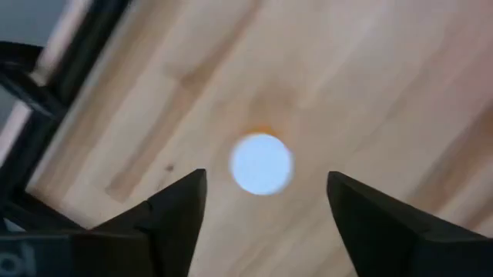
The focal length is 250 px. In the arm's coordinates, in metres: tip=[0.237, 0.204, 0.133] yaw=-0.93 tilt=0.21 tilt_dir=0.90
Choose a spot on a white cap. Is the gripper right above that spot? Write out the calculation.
White cap: at (260, 160)
Going straight down, the gripper lands at: (268, 153)
Gap right in the image ≈ -0.006 m
Gap up in the image ≈ -0.006 m
Image right, in the arm's axes = (cos(yaw), sin(yaw)) = (cos(-0.93), sin(-0.93)) = (0.598, -0.802)
Image up, in the arm's axes = (-sin(yaw), cos(yaw)) = (0.802, 0.598)
Move = gap right × image right + gap up × image up = -0.006 × (0.598, -0.802) + (-0.006) × (0.802, 0.598) = (-0.008, 0.001) m
Target = tip + move = (0.237, 0.204) + (-0.008, 0.001) = (0.229, 0.205) m
Distance to move = √((-0.008)² + 0.001²) = 0.008 m
Lined up (within 0.02 m)? 0.008 < 0.02, so yes
